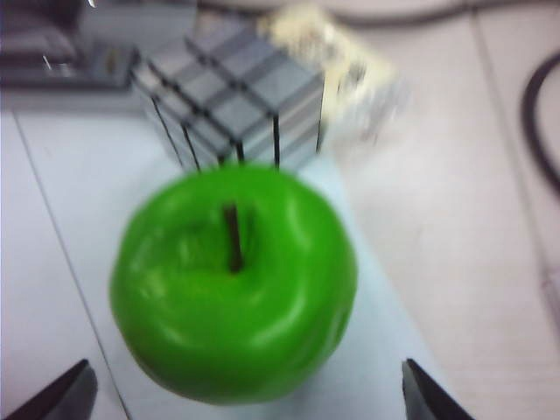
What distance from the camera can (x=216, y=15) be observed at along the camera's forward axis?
26.3 centimetres

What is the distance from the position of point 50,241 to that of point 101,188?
3.4 cm

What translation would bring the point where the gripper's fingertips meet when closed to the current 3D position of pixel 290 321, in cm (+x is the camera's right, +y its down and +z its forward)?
(1.0, -0.6, 1.3)

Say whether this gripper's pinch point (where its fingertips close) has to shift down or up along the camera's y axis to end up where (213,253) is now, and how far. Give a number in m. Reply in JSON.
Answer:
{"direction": "up", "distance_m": 0.024}

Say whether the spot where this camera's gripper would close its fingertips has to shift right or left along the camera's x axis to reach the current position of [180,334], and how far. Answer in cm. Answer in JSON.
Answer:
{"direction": "left", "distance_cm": 2.0}

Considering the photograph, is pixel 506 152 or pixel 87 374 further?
pixel 506 152

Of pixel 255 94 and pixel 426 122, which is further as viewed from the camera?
pixel 426 122

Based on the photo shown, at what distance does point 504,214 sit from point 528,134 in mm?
53

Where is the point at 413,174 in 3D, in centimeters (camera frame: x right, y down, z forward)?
(6.7, -1.8, 20.8)

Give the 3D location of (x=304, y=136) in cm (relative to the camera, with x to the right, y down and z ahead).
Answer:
(0.9, -3.4, 18.6)

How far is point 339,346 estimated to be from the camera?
6.62 inches

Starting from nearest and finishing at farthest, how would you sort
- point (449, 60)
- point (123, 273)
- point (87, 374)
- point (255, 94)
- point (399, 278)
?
1. point (87, 374)
2. point (123, 273)
3. point (255, 94)
4. point (399, 278)
5. point (449, 60)

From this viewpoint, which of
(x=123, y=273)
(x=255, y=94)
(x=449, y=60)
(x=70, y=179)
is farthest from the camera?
(x=449, y=60)

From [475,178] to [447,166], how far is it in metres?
0.015

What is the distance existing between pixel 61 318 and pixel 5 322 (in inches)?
0.97

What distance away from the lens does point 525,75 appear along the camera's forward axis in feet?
0.787

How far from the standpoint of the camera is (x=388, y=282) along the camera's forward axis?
18.1 cm

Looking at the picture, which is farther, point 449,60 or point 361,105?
point 449,60

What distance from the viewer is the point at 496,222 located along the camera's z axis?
19.5 centimetres

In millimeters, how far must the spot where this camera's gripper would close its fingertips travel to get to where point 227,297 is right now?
22

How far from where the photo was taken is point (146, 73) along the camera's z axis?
0.166 m

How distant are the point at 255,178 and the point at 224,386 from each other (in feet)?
0.203

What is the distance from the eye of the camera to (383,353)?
0.548ft

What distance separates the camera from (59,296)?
0.588 ft

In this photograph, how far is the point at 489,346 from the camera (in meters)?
0.168

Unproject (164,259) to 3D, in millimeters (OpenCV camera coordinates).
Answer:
(-35, 15, 116)
